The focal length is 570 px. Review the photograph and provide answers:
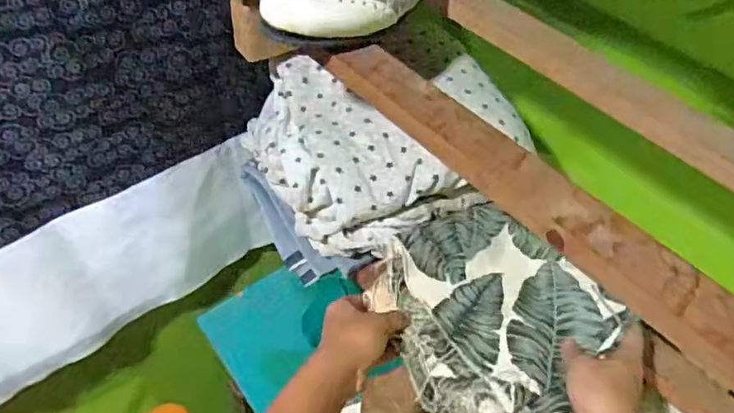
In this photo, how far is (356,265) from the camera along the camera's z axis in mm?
599

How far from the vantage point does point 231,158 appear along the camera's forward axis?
75.7 cm

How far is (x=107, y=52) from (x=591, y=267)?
0.493 m

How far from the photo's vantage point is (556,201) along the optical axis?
1.127 feet

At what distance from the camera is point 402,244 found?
542mm

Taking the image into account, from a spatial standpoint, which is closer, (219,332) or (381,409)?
(381,409)

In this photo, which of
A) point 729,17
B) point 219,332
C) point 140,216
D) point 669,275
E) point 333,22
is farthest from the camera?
point 219,332

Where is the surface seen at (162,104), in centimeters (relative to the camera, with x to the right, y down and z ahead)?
(-23.0, -11.6, 64.2)

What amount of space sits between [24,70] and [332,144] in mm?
287

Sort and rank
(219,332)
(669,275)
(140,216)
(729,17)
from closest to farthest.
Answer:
(669,275) < (729,17) < (140,216) < (219,332)

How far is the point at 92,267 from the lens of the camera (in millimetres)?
736

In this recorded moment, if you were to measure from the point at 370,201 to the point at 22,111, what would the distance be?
1.116 ft

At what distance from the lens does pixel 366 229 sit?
1.841ft

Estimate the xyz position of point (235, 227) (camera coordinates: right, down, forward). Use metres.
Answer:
(-0.192, 0.029, 0.841)

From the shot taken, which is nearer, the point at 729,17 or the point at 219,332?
the point at 729,17

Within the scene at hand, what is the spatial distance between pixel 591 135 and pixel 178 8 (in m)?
0.552

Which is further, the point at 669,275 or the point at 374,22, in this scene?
the point at 374,22

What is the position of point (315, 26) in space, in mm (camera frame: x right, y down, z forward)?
(-38, -132, 411)

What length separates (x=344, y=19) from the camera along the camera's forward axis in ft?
1.362

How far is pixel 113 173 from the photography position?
64.9 cm

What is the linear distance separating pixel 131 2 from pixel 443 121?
0.357 m

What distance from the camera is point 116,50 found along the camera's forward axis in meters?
0.571

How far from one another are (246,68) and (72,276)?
34.1 centimetres
